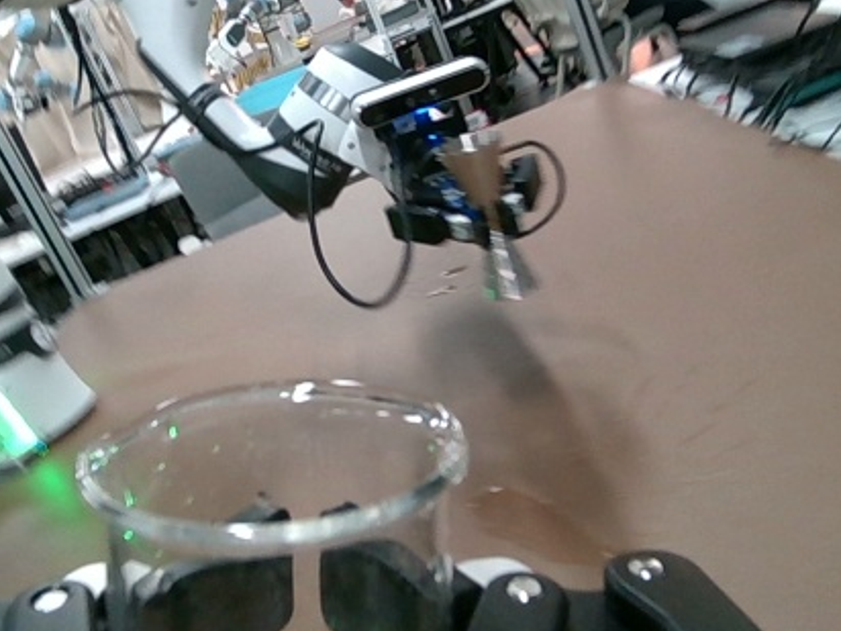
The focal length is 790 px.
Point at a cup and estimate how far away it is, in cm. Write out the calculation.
Position in the image: (280, 568)
Endpoints: (109, 547), (441, 547)
Apparent size = 441 − 109 = 332 px
True size ≈ 4.4 cm
Depth = focal length × true size / apparent size = 790 × 4.4 / 332 = 10.5 cm
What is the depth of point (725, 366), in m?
0.595
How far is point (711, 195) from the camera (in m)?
0.883
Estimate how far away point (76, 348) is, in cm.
134.0
